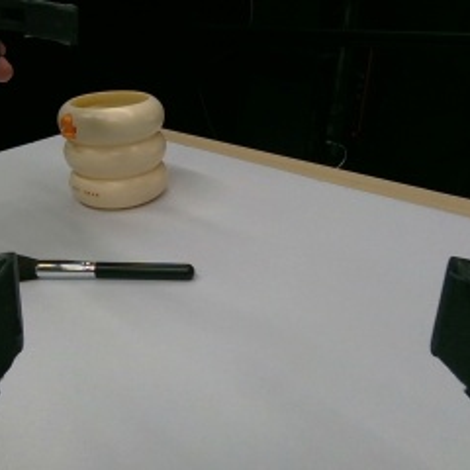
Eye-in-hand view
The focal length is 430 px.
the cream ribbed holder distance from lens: 379 millimeters
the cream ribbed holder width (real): 98 millimeters
